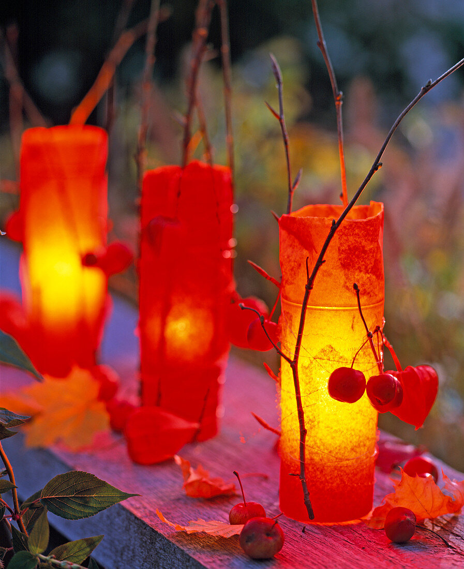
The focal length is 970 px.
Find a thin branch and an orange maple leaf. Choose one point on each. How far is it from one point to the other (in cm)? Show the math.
Thin branch: pixel (283, 126), depth: about 55.1 cm
Orange maple leaf: pixel (62, 410), depth: about 66.4 cm
Offset in the image plane: about 22.9 cm
Depth offset = 66.4 - 55.1 = 11.3 cm
Straight-line distance = sqrt(offset in the image plane^2 + depth offset^2) = sqrt(22.9^2 + 11.3^2) = 25.5 cm
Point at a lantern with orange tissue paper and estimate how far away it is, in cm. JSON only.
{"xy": [327, 354], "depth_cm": 53.0}
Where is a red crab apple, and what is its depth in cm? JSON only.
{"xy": [244, 509], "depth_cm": 53.6}
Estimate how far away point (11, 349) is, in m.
0.476
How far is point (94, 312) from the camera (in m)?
0.765
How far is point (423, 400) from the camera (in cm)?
52.2
